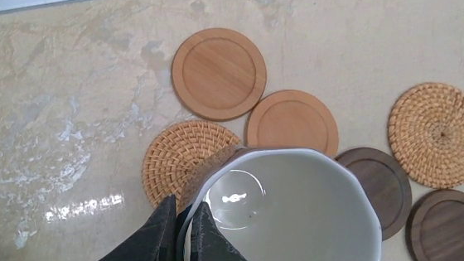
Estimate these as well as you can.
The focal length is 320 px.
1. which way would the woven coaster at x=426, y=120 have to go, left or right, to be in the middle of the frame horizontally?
Left
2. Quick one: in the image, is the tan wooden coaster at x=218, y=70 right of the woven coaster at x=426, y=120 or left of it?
Left
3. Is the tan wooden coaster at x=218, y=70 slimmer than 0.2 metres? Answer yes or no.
Yes
